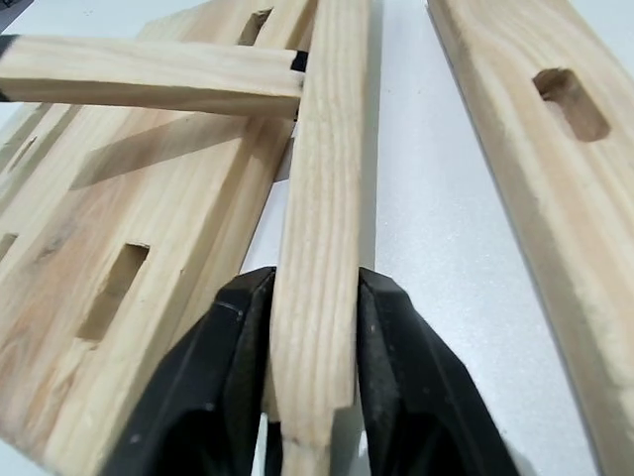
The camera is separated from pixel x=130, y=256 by 113 mm.
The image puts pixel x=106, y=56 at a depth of 113 mm.
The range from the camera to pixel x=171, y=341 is 95 mm.
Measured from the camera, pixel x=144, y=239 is 110 mm away.
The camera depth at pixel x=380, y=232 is 110 mm.
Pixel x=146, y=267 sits 103 mm from the camera.
